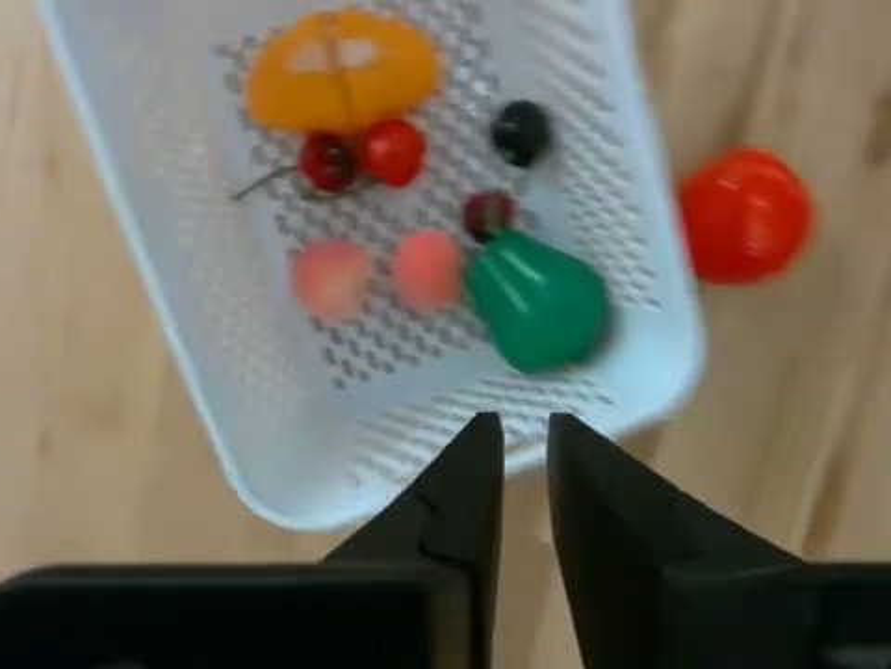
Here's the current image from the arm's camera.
<question>Compared with the green pear, is the dark ball the object that calls for a narrower grip from the robot hand? Format: JSON</question>
<answer>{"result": "yes"}</answer>
<question>Which of the green pear or the dark ball could be photographed in full against the smaller backdrop? Format: JSON</question>
<answer>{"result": "the dark ball"}</answer>
<question>Suppose the photo is turned upside down. Does the green pear end up nearer the top than the dark ball? Format: JSON</question>
<answer>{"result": "yes"}</answer>
<question>Which of the dark ball or the green pear would a wiper moving downward from the image's top border reach sooner? Format: JSON</question>
<answer>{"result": "the dark ball"}</answer>
